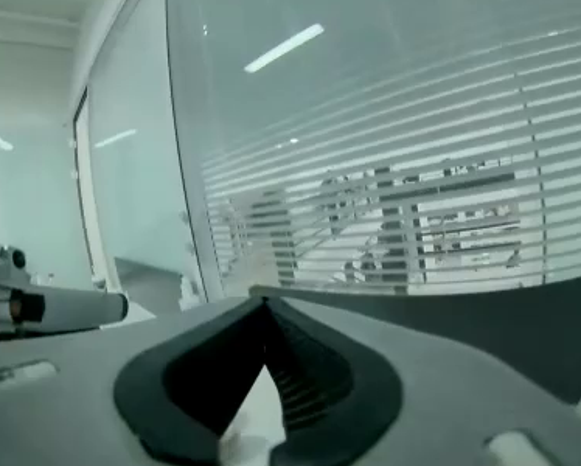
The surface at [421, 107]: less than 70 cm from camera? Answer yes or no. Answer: Yes
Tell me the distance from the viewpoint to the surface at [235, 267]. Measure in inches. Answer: 24.3 in.
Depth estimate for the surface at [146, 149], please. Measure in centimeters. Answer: Looks like 72.9 cm.
